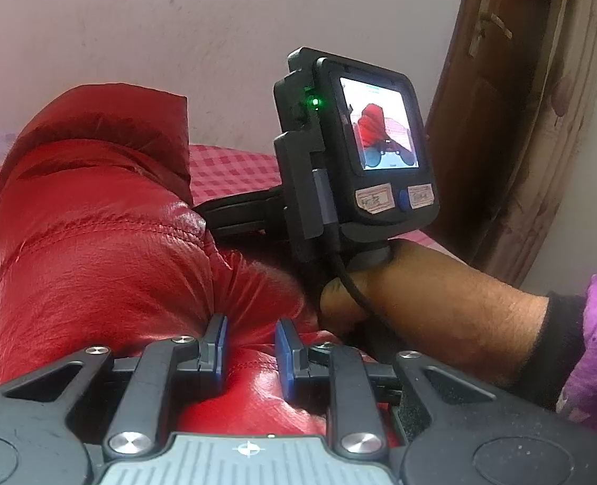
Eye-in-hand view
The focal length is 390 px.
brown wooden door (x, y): 492,90
